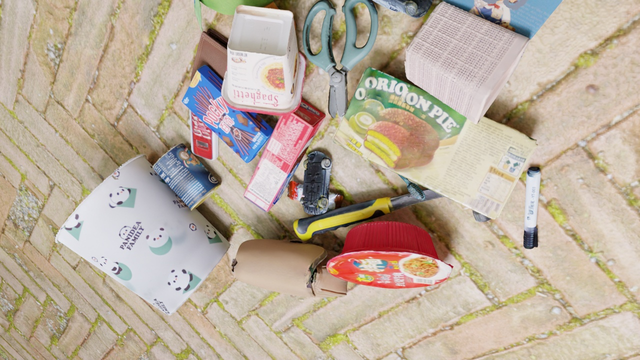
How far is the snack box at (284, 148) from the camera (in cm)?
77.1
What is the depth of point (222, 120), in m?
0.753
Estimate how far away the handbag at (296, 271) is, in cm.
82.9
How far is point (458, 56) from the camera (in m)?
0.501
